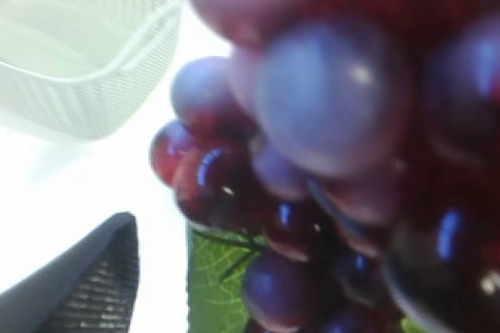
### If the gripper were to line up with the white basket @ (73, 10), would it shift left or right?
left

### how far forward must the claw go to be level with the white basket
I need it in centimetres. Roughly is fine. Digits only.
37

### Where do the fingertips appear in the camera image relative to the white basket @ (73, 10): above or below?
below

